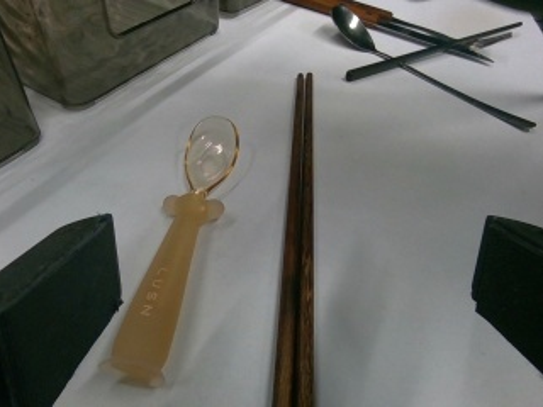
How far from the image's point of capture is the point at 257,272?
0.157 meters

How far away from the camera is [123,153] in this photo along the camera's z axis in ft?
0.630

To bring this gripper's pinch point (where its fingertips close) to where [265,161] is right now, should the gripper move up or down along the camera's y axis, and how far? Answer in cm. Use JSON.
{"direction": "up", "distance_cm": 3.0}

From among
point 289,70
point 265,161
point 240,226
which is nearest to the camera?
point 240,226

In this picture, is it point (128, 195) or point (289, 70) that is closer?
point (128, 195)

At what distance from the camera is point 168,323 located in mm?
125

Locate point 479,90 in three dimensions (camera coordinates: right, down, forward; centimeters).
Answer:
(16.4, -8.9, 29.2)

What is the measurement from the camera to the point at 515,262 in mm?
73

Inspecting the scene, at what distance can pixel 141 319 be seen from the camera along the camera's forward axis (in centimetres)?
12.0

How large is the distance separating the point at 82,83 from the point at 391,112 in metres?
0.195

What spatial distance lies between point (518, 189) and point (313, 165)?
0.124 m

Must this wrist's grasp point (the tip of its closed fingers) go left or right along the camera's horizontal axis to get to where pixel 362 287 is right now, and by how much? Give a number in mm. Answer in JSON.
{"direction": "right", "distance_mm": 32}

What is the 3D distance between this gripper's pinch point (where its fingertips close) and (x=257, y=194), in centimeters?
7.6

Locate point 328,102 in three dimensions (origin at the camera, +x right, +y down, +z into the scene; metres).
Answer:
(0.039, -0.069, 0.252)

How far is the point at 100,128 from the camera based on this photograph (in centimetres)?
20.2

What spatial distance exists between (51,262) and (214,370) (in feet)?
0.274

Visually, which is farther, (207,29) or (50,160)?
(207,29)

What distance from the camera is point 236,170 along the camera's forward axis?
0.196 meters

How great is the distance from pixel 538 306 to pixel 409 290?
0.095m

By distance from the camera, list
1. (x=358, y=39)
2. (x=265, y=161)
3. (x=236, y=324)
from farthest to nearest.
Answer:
(x=358, y=39) → (x=265, y=161) → (x=236, y=324)

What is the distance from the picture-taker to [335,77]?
27.6cm

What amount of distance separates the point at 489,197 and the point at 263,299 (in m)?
0.147

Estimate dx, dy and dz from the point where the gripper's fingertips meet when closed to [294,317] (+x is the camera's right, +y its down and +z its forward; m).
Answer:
(0.002, 0.037, 0.030)

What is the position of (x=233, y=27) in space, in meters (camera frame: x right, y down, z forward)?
(-0.032, -0.147, 0.306)

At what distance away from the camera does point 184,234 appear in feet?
0.496

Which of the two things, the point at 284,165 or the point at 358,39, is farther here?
the point at 358,39

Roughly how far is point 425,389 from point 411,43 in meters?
0.300
